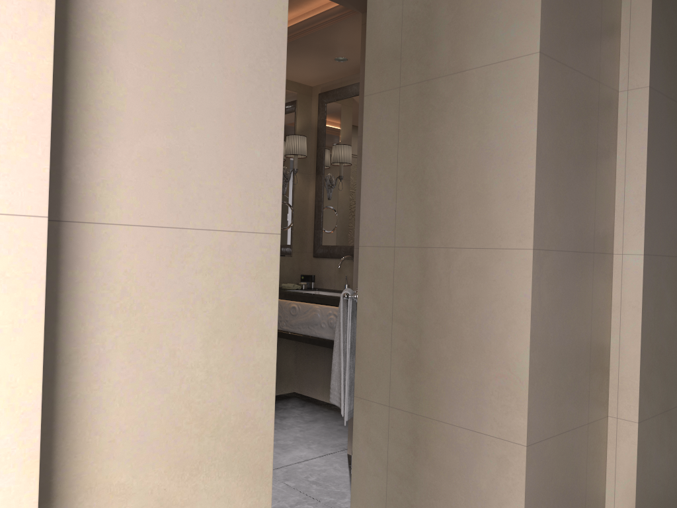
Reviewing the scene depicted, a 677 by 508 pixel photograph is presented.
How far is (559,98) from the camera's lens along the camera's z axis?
1.98m

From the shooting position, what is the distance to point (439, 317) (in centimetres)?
215

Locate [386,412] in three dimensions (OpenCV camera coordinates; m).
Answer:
(0.19, 0.63, 2.34)

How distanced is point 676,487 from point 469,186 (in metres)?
1.63

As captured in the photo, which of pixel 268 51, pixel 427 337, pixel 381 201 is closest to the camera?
pixel 268 51

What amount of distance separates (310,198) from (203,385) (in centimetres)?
376

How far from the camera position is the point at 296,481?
2895mm

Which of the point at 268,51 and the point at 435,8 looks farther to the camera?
the point at 435,8

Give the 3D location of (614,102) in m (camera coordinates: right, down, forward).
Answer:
(1.07, -0.58, 2.26)

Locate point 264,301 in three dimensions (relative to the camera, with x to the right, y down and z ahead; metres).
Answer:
(-0.15, 0.10, 1.18)

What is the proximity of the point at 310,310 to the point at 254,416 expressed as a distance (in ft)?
9.11

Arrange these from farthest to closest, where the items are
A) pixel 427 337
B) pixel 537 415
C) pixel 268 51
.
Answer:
pixel 427 337, pixel 537 415, pixel 268 51

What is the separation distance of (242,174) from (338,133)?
3484mm

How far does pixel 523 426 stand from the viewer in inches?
74.5

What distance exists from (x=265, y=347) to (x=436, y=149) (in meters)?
1.26

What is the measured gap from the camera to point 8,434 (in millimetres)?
777

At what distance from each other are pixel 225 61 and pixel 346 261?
11.1 feet

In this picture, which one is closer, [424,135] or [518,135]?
[518,135]

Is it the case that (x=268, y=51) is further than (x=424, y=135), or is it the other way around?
(x=424, y=135)

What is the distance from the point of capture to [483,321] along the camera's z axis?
201cm

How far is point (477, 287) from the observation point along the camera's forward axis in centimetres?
204

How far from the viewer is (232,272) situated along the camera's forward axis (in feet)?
3.71

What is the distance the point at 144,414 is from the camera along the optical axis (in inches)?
40.1
